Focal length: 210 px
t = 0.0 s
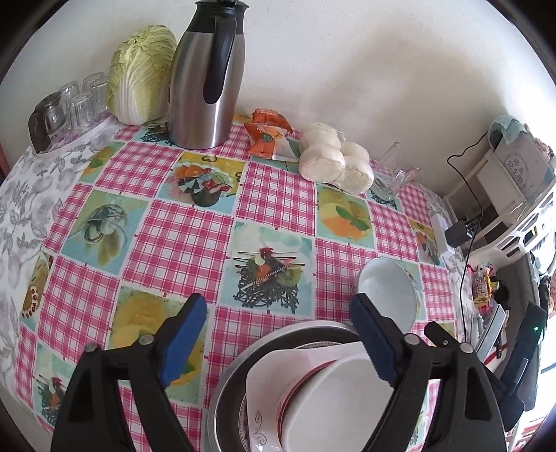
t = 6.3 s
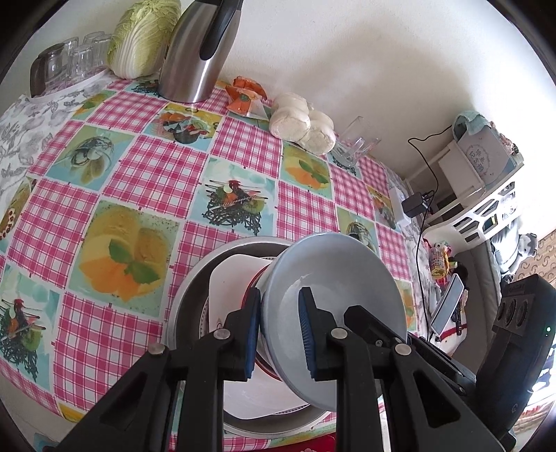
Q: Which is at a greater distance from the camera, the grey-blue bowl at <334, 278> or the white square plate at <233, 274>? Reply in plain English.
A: My answer is the white square plate.
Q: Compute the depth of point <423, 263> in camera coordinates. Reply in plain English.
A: I'd say 51.3 centimeters.
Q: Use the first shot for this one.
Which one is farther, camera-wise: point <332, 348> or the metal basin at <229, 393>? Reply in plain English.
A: That would be point <332, 348>.
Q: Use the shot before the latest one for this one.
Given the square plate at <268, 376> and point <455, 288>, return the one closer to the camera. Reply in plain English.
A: Going with the square plate at <268, 376>.
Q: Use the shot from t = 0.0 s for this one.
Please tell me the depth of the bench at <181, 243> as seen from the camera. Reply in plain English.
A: 25.3 centimeters or so.
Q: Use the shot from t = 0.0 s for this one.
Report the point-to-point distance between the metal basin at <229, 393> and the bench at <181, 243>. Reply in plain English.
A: About 18.5 centimeters.
